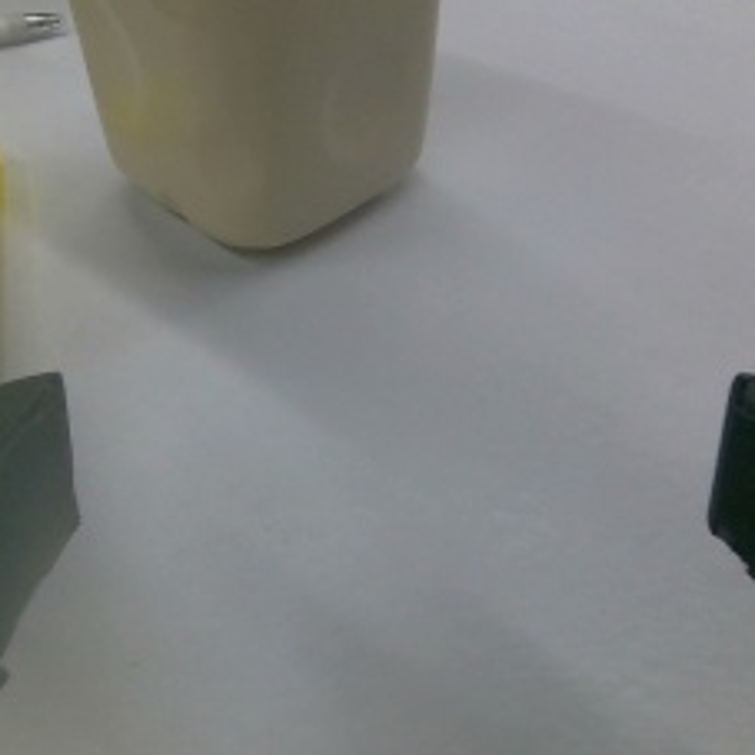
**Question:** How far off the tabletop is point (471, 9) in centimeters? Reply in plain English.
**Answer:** Relative to the tabletop, the height of point (471, 9) is 0.0 cm.

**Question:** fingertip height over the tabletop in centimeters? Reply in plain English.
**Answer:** To bring its tips level with the tabletop, the hand must descend 4.3 cm.

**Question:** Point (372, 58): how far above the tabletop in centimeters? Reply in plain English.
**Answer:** Measured up from the tabletop, point (372, 58) is at 5.1 cm.

